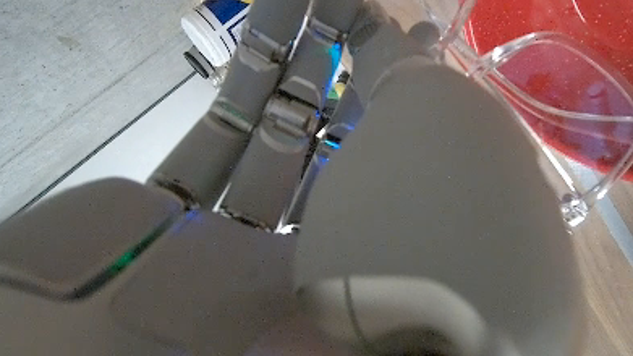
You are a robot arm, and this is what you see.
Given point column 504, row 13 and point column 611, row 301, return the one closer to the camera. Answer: point column 504, row 13
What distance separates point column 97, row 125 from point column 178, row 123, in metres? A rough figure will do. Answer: around 0.53 m
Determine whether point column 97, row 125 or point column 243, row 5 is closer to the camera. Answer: point column 243, row 5
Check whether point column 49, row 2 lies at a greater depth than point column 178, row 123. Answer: no
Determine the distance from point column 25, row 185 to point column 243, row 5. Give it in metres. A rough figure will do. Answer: around 1.45 m
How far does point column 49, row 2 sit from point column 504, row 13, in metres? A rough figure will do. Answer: around 0.78 m
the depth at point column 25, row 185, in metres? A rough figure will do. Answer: around 1.67 m
